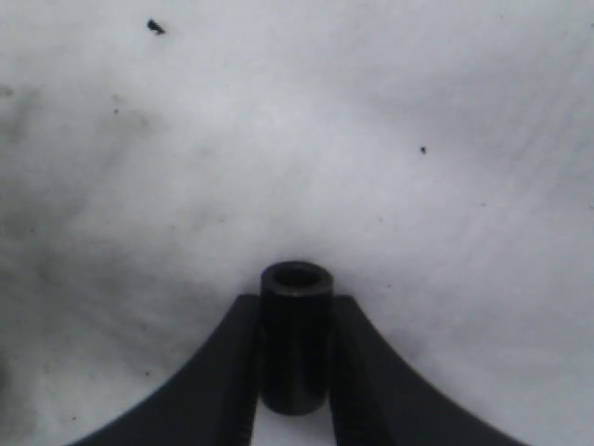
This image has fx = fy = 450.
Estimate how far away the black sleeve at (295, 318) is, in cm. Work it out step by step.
Real size ~ 3.6 cm
Edge pixels: (294, 415), (297, 261)
Apparent size = sqrt((297 - 294)**2 + (415 - 261)**2) = 154 px
Depth = focal length * real size / apparent size = 450 * 3.6 / 154 = 10.5 cm
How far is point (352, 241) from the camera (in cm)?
11.6
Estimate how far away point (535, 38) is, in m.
0.101
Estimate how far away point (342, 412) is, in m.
0.097
